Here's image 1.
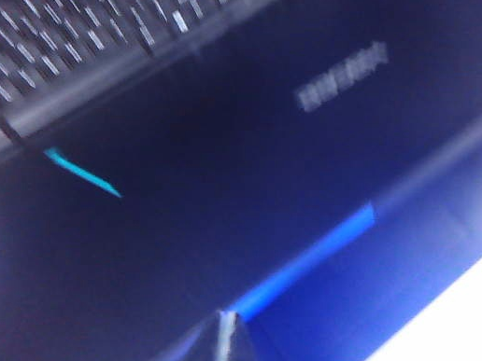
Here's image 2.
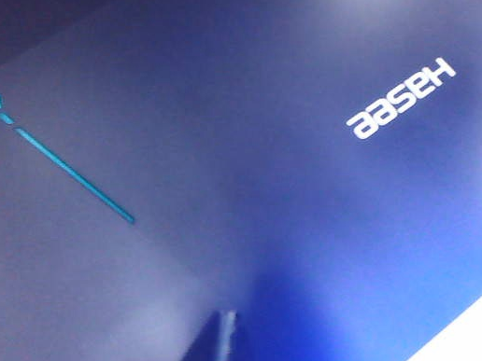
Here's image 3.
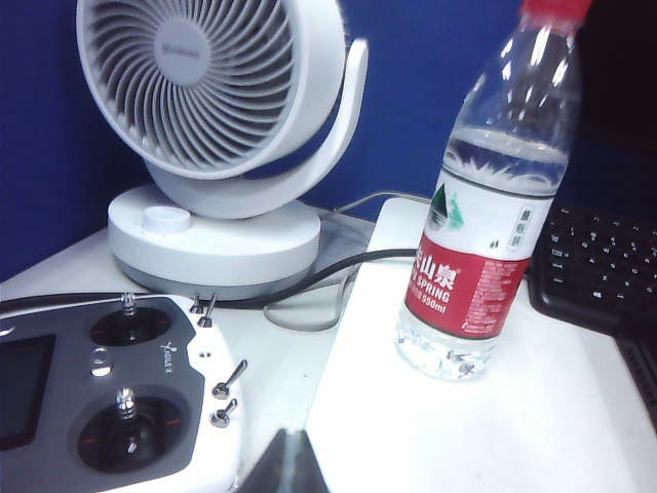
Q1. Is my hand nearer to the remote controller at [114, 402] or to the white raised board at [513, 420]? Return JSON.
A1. {"value": "remote controller"}

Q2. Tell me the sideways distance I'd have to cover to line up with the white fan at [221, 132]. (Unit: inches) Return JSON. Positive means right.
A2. {"right_in": -3.3}

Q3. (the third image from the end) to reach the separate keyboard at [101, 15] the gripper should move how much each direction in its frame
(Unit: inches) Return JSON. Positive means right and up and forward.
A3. {"right_in": -4.9, "up_in": 0.3, "forward_in": 10.9}

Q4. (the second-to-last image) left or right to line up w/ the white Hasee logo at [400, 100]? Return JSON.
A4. {"value": "right"}

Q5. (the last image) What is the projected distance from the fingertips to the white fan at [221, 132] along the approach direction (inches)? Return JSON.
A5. {"value_in": 11.7}

